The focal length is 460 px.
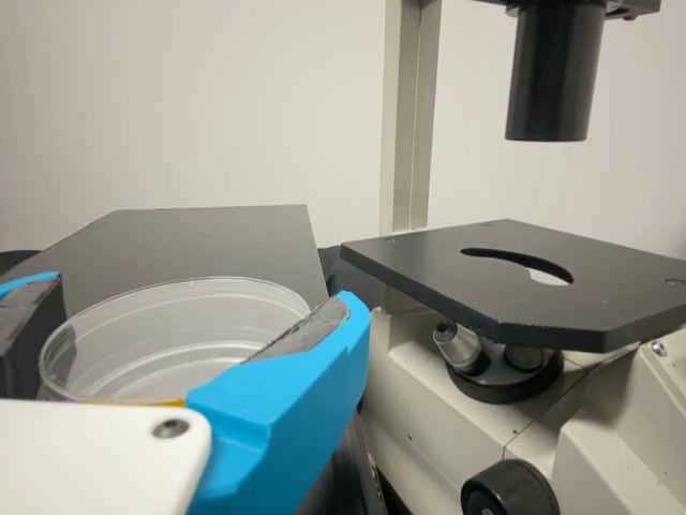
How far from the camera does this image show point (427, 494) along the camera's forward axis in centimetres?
33.4

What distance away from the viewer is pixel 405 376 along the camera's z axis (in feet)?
1.16

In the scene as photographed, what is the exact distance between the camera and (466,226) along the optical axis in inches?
15.81

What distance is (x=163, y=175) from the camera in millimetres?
973

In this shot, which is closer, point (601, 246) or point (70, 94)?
point (601, 246)

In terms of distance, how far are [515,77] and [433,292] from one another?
0.14m

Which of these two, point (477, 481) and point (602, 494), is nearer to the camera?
point (602, 494)

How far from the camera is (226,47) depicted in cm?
90.0

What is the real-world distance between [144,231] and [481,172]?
2.195 ft

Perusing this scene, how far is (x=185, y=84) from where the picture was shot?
3.009 ft

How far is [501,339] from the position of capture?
8.71 inches

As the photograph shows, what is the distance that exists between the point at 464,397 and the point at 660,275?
140 mm

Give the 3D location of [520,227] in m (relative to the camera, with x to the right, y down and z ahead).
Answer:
(0.150, -0.024, 0.398)

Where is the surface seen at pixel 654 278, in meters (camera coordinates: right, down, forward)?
(0.183, 0.013, 0.278)

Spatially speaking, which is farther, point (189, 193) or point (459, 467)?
point (189, 193)

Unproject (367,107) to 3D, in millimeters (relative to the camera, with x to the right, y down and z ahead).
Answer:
(47, -300, 944)

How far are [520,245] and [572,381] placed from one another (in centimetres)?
10.2

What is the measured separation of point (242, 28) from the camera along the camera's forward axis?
0.89m

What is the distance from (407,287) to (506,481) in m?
0.11

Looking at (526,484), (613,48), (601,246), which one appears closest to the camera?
(526,484)

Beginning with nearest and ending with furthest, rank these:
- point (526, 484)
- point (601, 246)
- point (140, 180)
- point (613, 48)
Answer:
point (526, 484)
point (601, 246)
point (613, 48)
point (140, 180)

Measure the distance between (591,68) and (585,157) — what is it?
718 millimetres

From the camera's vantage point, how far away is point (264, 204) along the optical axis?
100.1 centimetres
